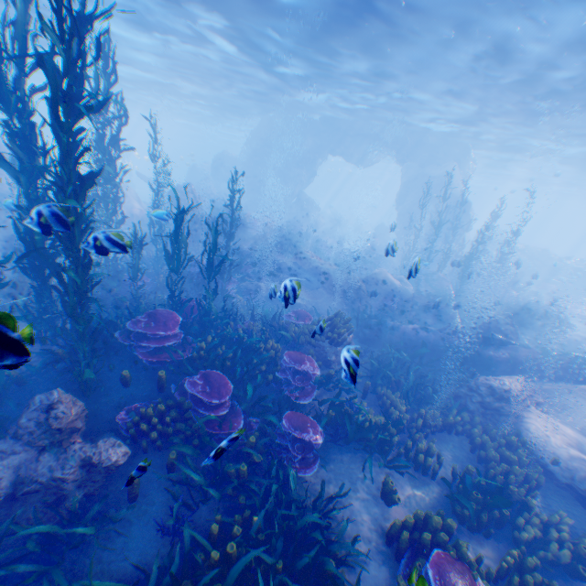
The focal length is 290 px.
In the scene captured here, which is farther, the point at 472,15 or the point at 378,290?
the point at 378,290

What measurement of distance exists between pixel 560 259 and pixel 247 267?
32191 mm

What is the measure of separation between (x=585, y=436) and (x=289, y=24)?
19.4m

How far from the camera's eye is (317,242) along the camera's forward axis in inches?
1038

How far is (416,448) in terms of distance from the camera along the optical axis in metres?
7.05

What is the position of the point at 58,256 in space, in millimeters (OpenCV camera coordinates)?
(-5855, -902, 7305)

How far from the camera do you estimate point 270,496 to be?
17.8 ft

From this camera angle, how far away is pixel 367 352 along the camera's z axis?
11930 mm

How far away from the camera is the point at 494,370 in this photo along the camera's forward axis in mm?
10922

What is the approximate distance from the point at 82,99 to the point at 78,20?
118 cm

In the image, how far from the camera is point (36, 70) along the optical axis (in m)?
5.89

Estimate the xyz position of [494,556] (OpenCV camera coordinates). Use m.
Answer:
(3.78, 4.93, 5.49)

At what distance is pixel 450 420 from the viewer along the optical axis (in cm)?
815

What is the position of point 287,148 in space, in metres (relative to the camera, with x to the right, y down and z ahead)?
(-0.67, -16.24, 33.00)

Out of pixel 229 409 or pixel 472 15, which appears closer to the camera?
pixel 229 409

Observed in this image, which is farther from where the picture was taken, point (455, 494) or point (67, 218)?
point (455, 494)

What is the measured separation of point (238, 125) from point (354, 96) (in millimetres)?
26973

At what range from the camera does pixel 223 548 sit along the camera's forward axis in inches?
178

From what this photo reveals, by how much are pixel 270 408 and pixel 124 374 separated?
344 centimetres

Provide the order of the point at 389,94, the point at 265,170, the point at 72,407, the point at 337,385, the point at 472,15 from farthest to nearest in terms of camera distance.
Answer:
the point at 265,170 → the point at 389,94 → the point at 472,15 → the point at 337,385 → the point at 72,407

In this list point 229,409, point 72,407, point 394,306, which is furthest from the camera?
point 394,306

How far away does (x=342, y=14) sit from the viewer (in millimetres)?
12078

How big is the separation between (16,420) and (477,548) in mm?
8717
